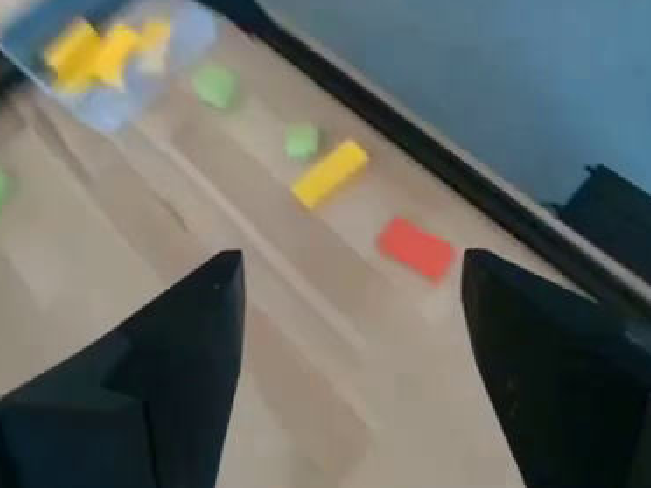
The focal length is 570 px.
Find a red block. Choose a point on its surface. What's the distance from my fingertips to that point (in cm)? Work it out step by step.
Where the fingertips would meet: pixel (361, 277), depth: about 10.9 cm
Red block: pixel (413, 245), depth: about 47.8 cm
Forward = object depth - fingertip depth = 47.8 - 10.9 = 36.9 cm
Right of the fingertips: about 8.0 cm
Down from the fingertips: about 3.6 cm
Distance = sqrt(forward^2 + right^2 + down^2) = sqrt(36.9^2 + 8.0^2 + 3.6^2) = 37.9 cm
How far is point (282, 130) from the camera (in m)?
0.561
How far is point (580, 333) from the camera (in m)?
0.069
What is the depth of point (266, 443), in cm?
43.5
